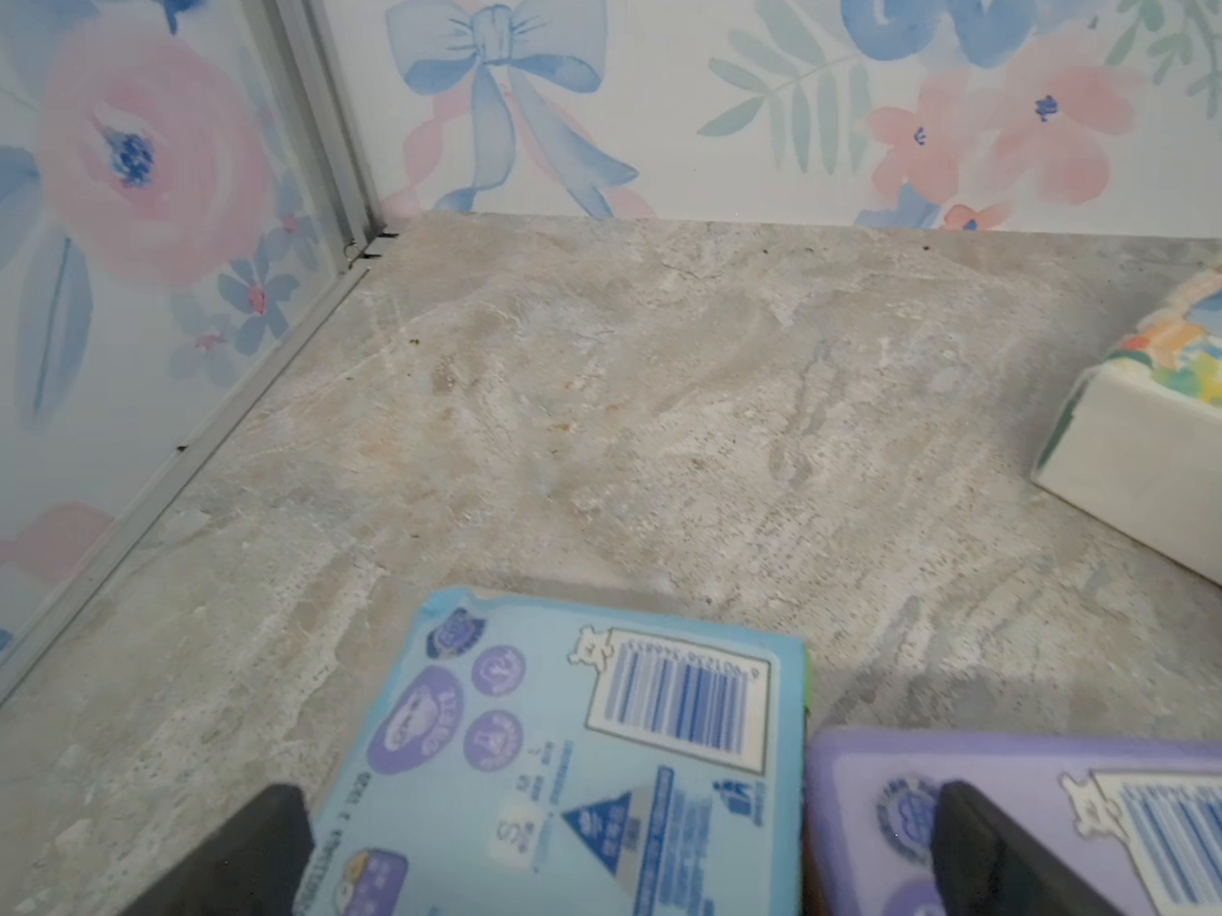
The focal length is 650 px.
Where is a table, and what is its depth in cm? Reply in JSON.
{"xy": [709, 412], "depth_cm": 28.9}
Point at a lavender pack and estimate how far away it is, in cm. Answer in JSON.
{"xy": [1193, 813], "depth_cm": 11.8}
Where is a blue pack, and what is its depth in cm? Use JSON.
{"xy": [511, 852], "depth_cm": 11.7}
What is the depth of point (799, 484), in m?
0.26
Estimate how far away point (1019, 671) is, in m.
0.20
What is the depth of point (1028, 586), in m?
0.22
